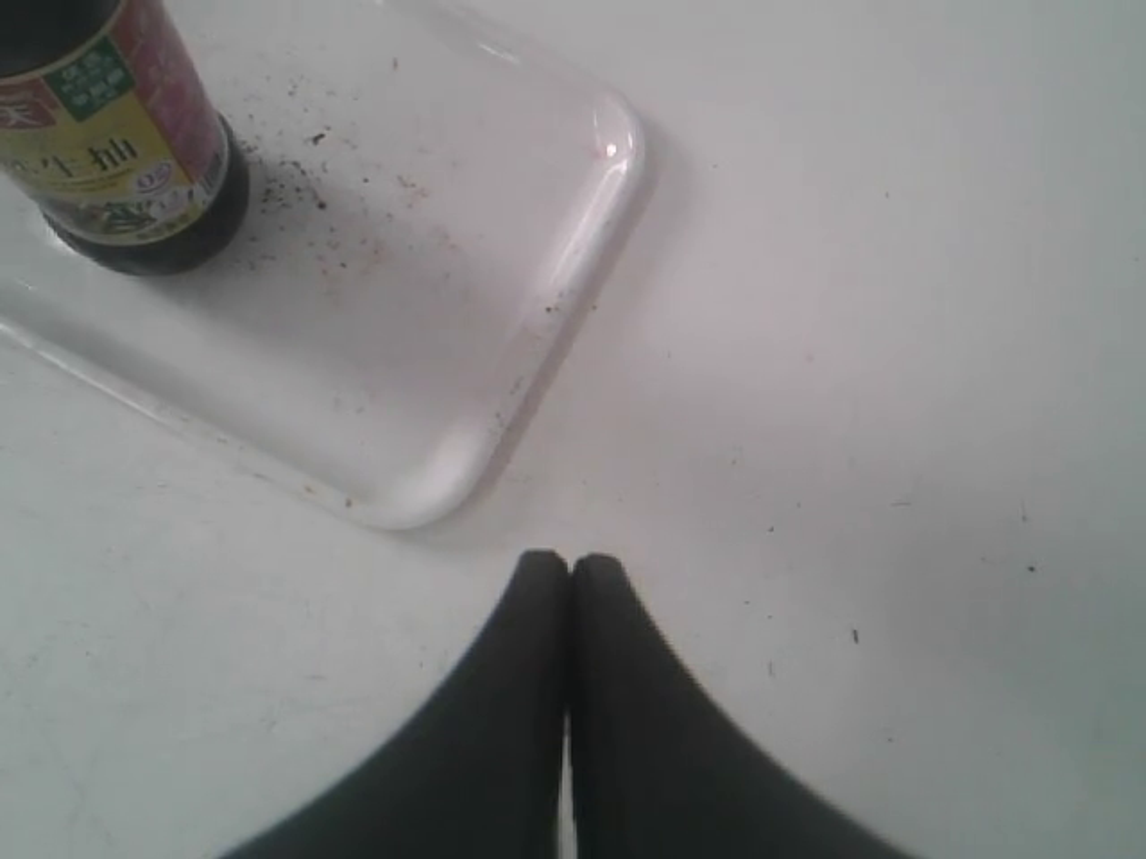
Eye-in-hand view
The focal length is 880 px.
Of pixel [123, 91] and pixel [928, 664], pixel [123, 91] is higher.
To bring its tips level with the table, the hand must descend 198 mm.
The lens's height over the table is 321 mm.
